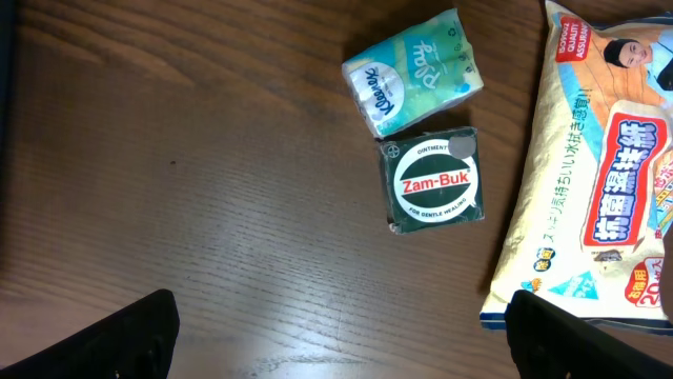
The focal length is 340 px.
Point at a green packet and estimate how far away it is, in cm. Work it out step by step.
Location: (412, 75)
Edges: (357, 101), (471, 48)
Apparent span = √((471 - 357)² + (101 - 48)²) = 126 px
True span ≈ 7.6 cm
Distance = focal length · true span / apparent span = 340 · 7.6 / 126 = 20.5 cm
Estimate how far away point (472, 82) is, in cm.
20.7
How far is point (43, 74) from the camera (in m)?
0.226
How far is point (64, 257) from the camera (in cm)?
25.1
